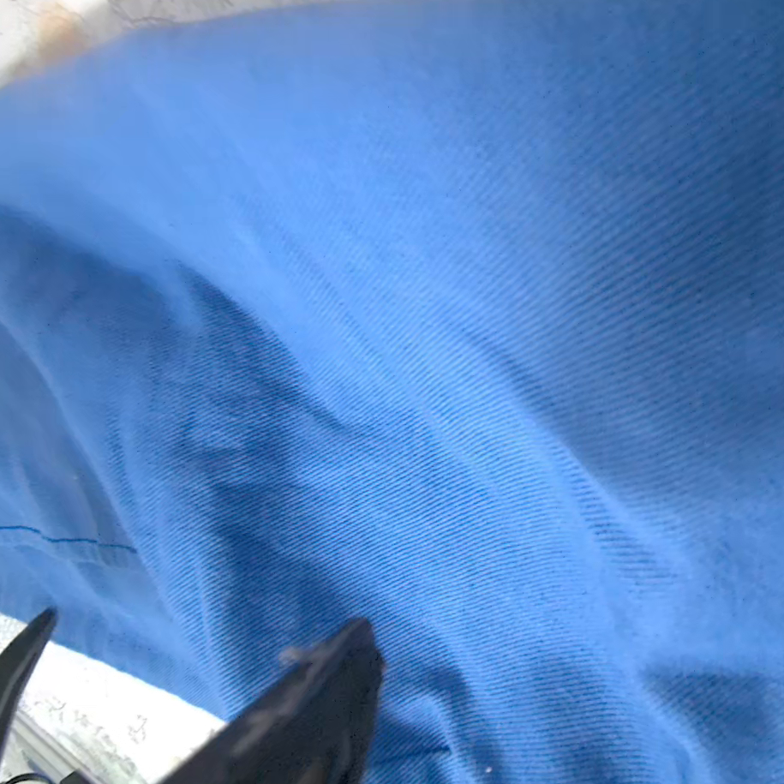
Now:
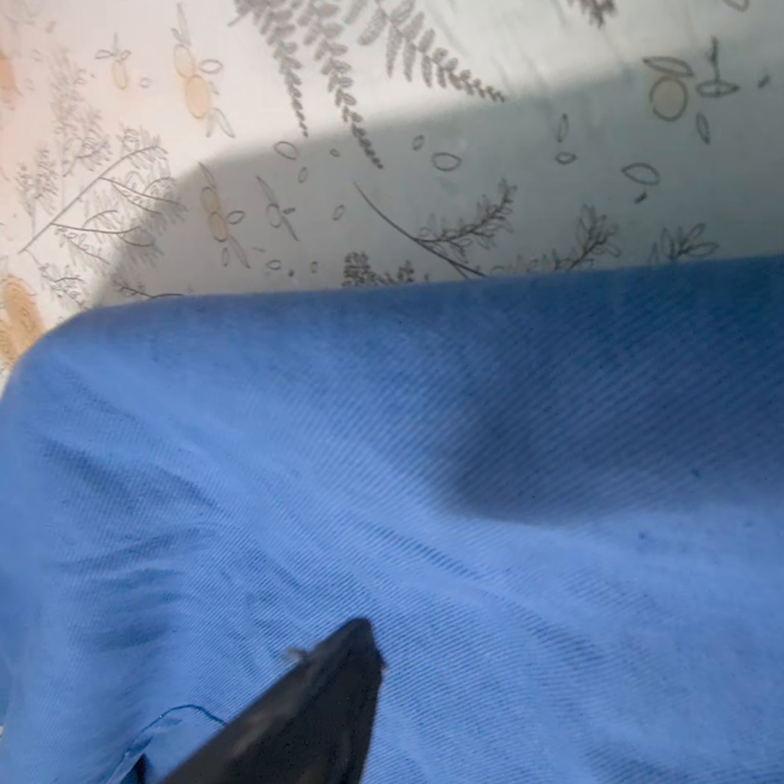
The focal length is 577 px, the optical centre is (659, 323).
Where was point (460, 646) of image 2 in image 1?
[758, 577]
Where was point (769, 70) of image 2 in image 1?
out of view
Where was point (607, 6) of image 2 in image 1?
out of view
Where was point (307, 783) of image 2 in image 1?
on the gripper
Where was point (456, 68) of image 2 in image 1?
out of view
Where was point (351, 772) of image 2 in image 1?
on the gripper
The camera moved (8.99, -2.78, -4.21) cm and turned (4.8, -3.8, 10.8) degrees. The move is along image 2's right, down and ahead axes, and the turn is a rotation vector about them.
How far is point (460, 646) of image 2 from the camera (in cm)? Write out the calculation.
In image 1: (758, 577)
Lens distortion: small, but non-square pixels can throw off triangulation
Estimated depth ≈ 15.3 cm
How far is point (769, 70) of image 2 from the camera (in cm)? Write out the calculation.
In image 1: out of view, so can't triangulate
Estimated depth ≈ 9.9 cm
